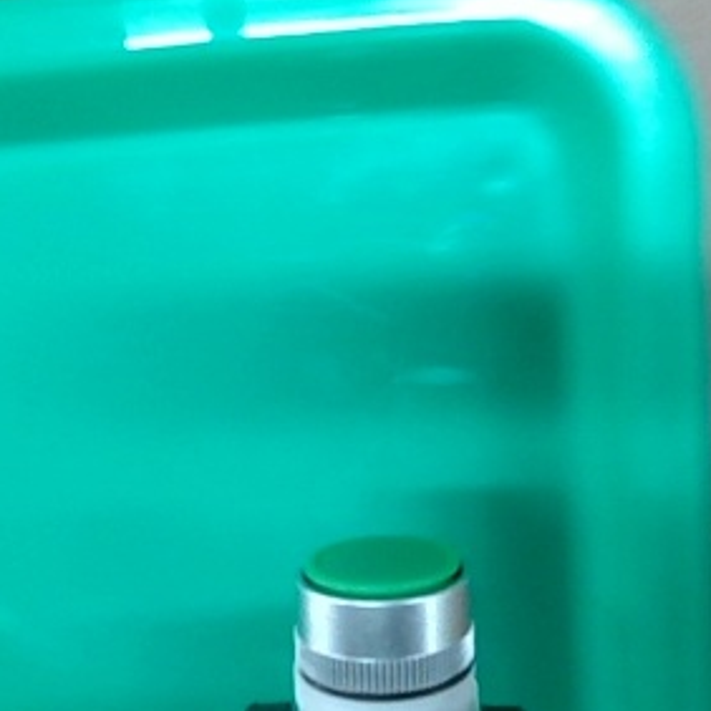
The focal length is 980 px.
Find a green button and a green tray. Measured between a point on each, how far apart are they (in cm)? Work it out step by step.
Green button: pixel (366, 571), depth ≈ 14.7 cm
Green tray: pixel (59, 308), depth ≈ 21.4 cm
Gap across the image ≈ 8.6 cm
Depth gap = 21.4 − 14.7 = 6.7 cm
Total distance = √(gap across the image² + depth gap²) = √(8.6² + 6.7²) = 10.9 cm
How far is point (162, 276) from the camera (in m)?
0.212
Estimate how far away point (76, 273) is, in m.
0.212
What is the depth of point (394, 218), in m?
0.207
